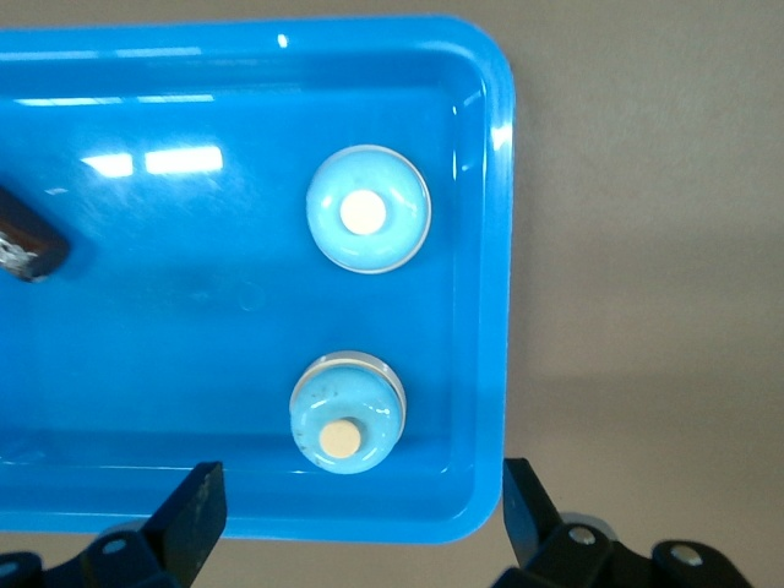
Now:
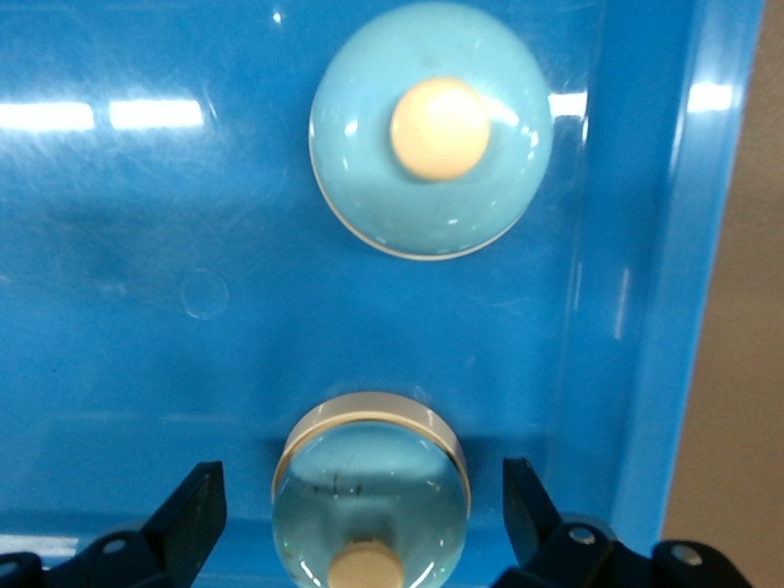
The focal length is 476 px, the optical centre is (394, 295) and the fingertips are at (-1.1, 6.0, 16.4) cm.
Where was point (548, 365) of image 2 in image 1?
[446, 335]
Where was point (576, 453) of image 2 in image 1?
[463, 385]
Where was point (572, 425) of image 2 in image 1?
[461, 370]
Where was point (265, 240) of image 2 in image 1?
[285, 265]
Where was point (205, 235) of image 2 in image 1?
[252, 264]
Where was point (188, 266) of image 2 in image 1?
[241, 281]
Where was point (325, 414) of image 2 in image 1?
[322, 362]
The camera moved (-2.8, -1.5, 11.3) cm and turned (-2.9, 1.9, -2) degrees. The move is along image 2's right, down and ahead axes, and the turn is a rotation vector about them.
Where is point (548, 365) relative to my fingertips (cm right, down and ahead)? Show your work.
Match in image 1: (446, 335)
Lens distortion: small
Corrected for the turn = (446, 335) rotated by (2.9, -1.9, 2) degrees = (429, 312)
Shift in x = 429 - 548 = -119 px
Pixels from centre = 429 - 394 = 35 px
Depth = (focal length · move right - pixels from centre · move ahead) / shift = (476 · (-2.8) - 35 · 11.3) / (-119) = (-1332.8 - 395.5) / (-119) = -1728.3 / (-119) = 14.5 cm
Right of the camera = (x - centre x) · depth / focal length = (548 - 394) · 14.5 / 476 = 4.7 cm
Down from the camera = (y - centre y) · depth / focal length = (365 - 295) · 14.5 / 476 = 2.1 cm
Offset = (right, down, depth) - fingertips = (4.7, 2.1, 14.5) - (-1.1, 6.0, 16.4) = (5.8, -3.9, -1.9) cm
Between the fingers? no
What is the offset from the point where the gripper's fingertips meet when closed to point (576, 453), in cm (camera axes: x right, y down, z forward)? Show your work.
Match in image 1: (463, 385)
Lens distortion: small
Corrected for the turn = (463, 385) rotated by (2.9, -1.9, 2) degrees = (444, 362)
Shift in x = 444 - 576 = -132 px
Pixels from centre = 444 - 394 = 50 px
Depth = (focal length · move right - pixels from centre · move ahead) / shift = (476 · (-2.8) - 50 · 11.3) / (-132) = (-1332.8 - 565) / (-132) = -1897.8 / (-132) = 14.4 cm
Right of the camera = (x - centre x) · depth / focal length = (576 - 394) · 14.4 / 476 = 5.5 cm
Down from the camera = (y - centre y) · depth / focal length = (453 - 295) · 14.4 / 476 = 4.8 cm
Offset = (right, down, depth) - fingertips = (5.5, 4.8, 14.4) - (-1.1, 6.0, 16.4) = (6.6, -1.2, -2.0) cm
Between the fingers? no
